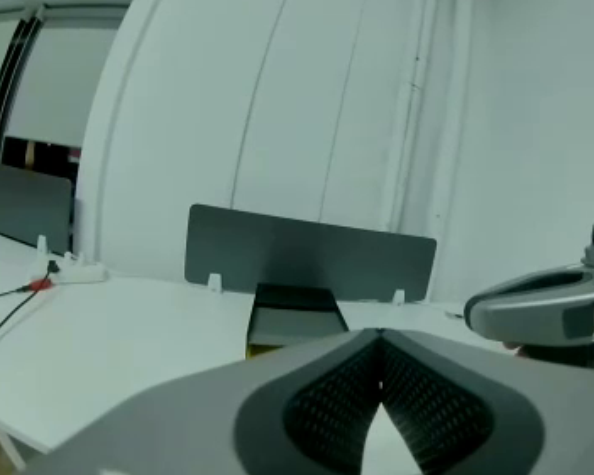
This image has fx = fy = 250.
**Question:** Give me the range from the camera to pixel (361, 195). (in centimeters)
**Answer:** 90.5

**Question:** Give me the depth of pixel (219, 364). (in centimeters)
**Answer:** 49.4

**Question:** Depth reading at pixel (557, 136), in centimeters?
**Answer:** 54.3

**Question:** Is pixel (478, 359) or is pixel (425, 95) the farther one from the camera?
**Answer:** pixel (425, 95)

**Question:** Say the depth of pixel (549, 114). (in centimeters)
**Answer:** 56.7

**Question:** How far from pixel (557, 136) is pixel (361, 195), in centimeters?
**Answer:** 78.0

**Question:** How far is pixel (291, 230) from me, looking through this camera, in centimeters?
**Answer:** 78.6

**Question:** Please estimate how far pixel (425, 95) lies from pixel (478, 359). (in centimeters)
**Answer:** 108.8

